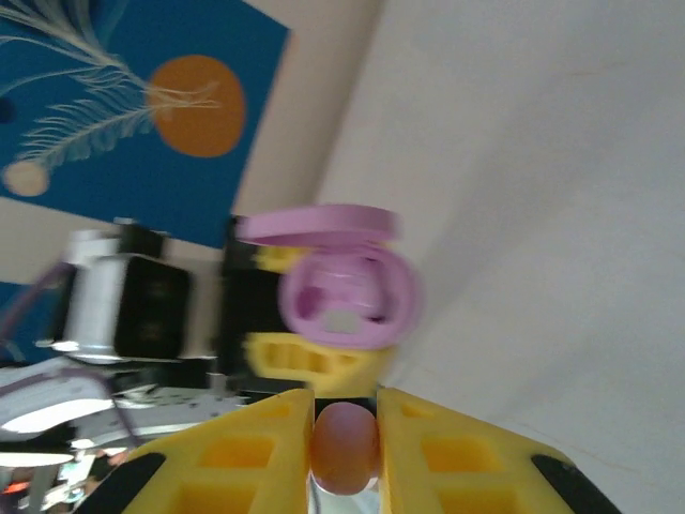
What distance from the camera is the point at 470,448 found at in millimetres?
70

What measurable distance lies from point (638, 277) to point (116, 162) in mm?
691

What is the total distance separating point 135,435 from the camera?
1.448ft

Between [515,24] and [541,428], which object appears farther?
[515,24]

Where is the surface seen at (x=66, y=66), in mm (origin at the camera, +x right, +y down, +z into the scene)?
(-388, -269, 590)

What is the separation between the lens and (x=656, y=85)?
14.44 inches

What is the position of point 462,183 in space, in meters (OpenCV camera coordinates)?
(0.151, -0.091, 0.519)

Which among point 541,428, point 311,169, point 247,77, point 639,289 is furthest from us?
point 311,169

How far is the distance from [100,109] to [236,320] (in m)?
0.57

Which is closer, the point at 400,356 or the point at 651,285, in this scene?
the point at 651,285

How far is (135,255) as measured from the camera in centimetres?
16.9

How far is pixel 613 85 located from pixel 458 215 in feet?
0.66

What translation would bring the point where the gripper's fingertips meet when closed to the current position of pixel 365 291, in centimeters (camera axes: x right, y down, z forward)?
(0.8, -2.1, 6.1)

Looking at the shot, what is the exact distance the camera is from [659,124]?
0.36 meters

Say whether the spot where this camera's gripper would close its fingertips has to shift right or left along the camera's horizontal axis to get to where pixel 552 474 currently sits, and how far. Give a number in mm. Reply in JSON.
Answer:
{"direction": "right", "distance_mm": 28}

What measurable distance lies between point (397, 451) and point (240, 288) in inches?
6.31

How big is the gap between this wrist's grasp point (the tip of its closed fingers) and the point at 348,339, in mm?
65

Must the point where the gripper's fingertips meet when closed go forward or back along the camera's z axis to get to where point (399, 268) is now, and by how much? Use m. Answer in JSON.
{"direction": "forward", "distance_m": 0.058}

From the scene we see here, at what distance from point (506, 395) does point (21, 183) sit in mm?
692

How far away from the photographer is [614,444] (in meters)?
0.33

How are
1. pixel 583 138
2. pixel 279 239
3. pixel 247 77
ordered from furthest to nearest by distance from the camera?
pixel 247 77
pixel 583 138
pixel 279 239

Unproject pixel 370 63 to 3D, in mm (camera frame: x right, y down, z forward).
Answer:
(55, -347, 752)

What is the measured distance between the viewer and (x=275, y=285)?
8.04 inches

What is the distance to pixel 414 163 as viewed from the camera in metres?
0.60

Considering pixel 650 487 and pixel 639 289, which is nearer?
pixel 650 487

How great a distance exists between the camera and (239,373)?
0.20 meters

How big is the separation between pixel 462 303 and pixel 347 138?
0.41 metres
